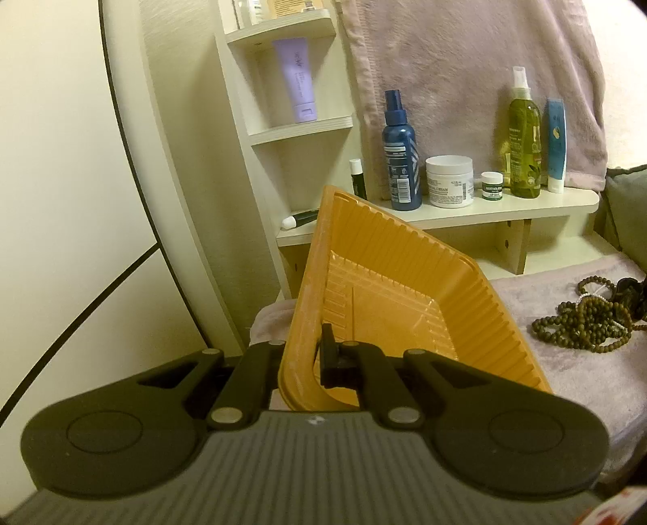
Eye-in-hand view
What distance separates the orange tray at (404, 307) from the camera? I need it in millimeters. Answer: Looks like 307 mm.
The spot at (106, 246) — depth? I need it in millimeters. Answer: It's roughly 346 mm from the lens.
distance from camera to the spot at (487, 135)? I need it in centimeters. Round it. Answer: 34 cm.
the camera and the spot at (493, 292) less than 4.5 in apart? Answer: no
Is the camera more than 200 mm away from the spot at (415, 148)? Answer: yes
